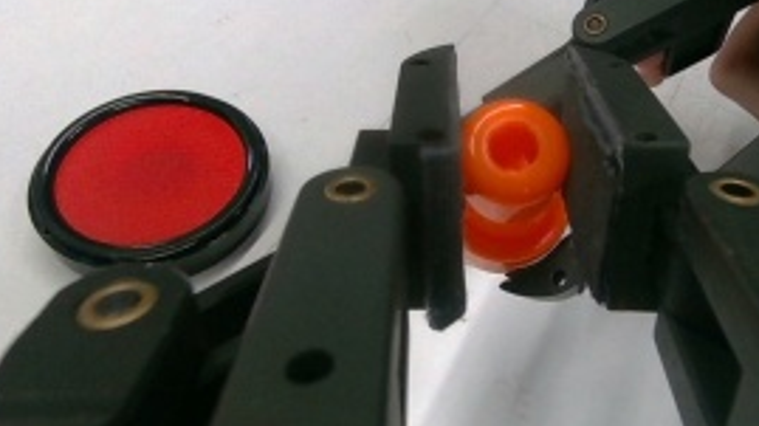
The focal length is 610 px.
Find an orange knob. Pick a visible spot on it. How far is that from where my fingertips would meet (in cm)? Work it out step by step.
Where the fingertips would meet: at (495, 131), depth ≈ 10.8 cm
Orange knob: at (514, 139), depth ≈ 10.2 cm
Ahead = object depth - fingertip depth = 10.2 - 10.8 = -0.6 cm
Right of the fingertips ≈ 0.3 cm
Down from the fingertips ≈ 0.2 cm
Distance = √(ahead² + right² + down²) = √((-0.6)² + 0.3² + 0.2²) = 0.7 cm
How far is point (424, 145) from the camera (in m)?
0.080
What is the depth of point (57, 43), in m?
0.233
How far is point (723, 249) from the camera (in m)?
0.065
